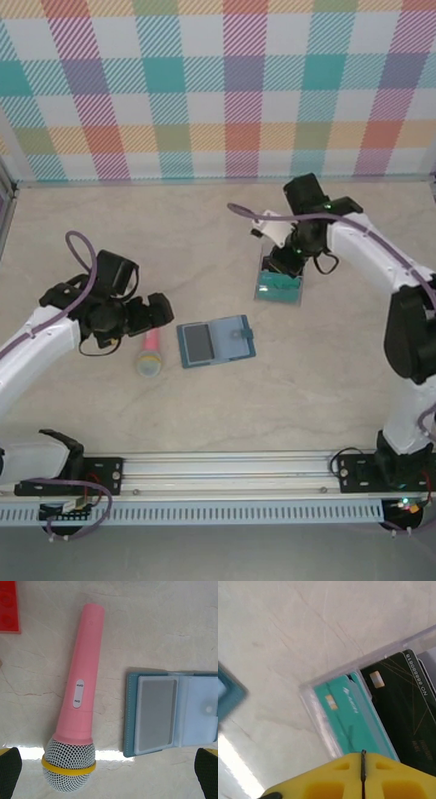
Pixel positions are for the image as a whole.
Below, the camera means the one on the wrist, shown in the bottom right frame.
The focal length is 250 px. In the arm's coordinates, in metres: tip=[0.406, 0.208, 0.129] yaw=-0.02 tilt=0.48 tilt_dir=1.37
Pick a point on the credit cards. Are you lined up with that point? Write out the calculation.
Credit cards: pixel (413, 716)
Spot straight below the gripper: (353, 728)
Gap right in the image ≈ 0.038 m
Gap up in the image ≈ 0.008 m
Image right, in the arm's axes = (cos(yaw), sin(yaw)) = (cos(-0.02), sin(-0.02)) = (1.000, -0.020)
Image up, in the arm's axes = (-sin(yaw), cos(yaw)) = (0.020, 1.000)
Move = gap right · image right + gap up · image up = 0.038 · (1.000, -0.020) + 0.008 · (0.020, 1.000) = (0.038, 0.007) m
New position = tip + move = (0.406, 0.208) + (0.038, 0.007) = (0.444, 0.215) m
Length of the move = √(0.038² + 0.007²) = 0.039 m
Lined up (within 0.02 m)? 0.039 ≥ 0.02, so no
